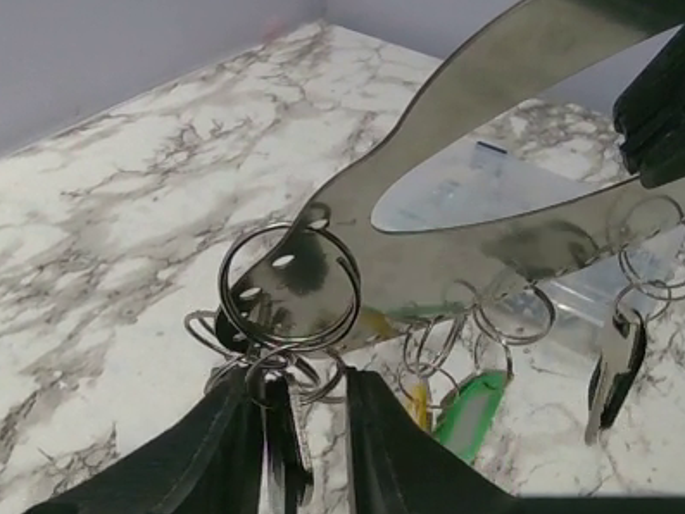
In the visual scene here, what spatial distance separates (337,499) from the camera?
34.0 centimetres

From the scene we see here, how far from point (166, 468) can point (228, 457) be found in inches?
0.48

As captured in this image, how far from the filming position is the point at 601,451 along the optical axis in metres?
0.379

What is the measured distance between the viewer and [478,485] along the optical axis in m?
0.081

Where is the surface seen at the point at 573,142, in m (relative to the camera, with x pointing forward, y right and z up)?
(0.675, 0.228, 0.112)

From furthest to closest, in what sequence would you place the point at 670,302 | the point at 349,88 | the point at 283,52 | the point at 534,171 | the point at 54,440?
the point at 283,52
the point at 349,88
the point at 534,171
the point at 670,302
the point at 54,440

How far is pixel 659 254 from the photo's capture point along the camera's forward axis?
19.57 inches

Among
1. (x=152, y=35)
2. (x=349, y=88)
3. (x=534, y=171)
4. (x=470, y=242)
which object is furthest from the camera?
(x=349, y=88)

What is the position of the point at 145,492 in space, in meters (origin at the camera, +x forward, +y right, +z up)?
(0.078, -0.023, -0.028)

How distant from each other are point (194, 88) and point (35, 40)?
0.166 metres

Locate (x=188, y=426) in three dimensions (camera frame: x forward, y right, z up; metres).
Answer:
(0.103, -0.024, -0.026)

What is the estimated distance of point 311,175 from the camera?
58.4 centimetres

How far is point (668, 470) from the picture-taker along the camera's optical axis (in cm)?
37.2

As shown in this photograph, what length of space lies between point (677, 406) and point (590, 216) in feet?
1.038

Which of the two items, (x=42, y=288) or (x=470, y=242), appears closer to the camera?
(x=470, y=242)

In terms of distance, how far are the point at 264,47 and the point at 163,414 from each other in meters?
0.538

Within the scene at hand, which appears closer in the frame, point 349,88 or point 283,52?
point 349,88

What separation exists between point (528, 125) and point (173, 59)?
371mm

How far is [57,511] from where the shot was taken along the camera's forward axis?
6.9 cm

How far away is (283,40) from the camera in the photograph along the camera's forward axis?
32.15 inches

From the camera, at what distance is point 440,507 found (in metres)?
0.073

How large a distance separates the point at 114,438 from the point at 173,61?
0.467 m

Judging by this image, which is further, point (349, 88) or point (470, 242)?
point (349, 88)
